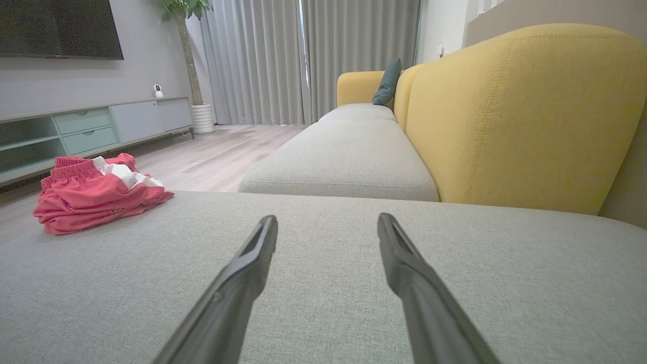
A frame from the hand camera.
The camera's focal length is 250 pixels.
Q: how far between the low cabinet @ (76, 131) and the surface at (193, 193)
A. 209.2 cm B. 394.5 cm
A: A
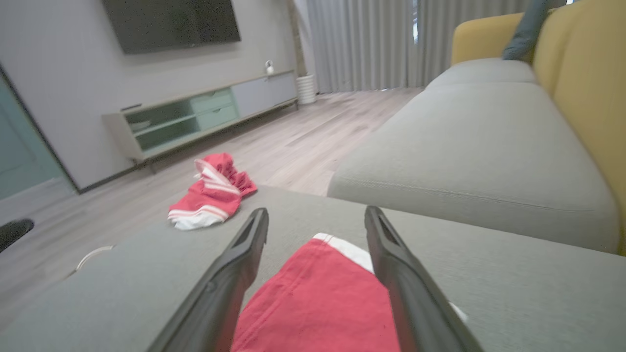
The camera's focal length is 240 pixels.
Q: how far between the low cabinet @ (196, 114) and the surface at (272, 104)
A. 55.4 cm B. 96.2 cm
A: B
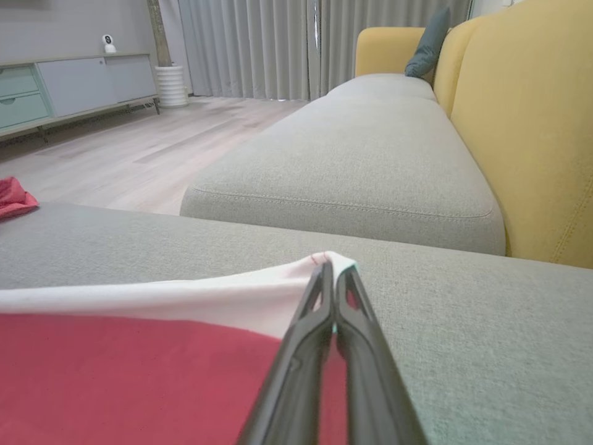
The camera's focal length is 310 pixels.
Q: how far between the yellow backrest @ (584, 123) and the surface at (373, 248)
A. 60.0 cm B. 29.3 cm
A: B
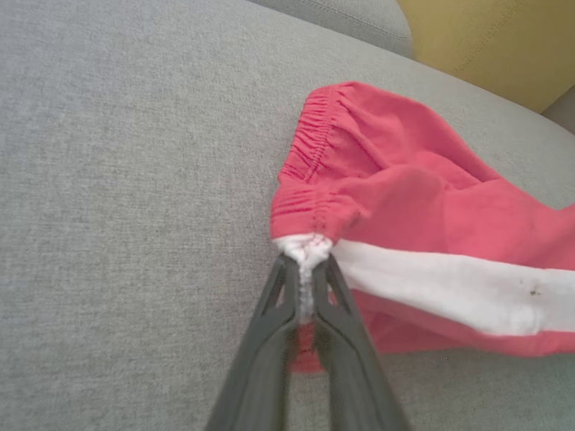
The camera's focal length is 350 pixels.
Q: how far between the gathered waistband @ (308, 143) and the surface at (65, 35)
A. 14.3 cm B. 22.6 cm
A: A
